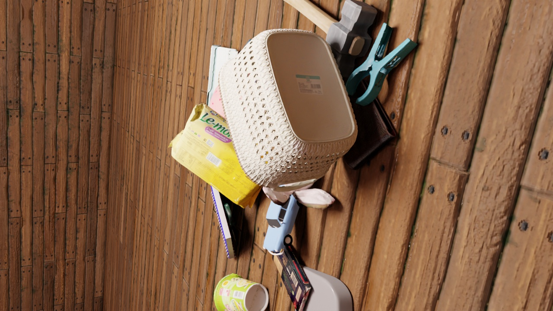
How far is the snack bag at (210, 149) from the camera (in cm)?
90.0
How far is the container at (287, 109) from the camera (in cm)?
63.5
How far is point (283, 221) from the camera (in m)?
0.766
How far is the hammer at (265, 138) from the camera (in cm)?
83.3
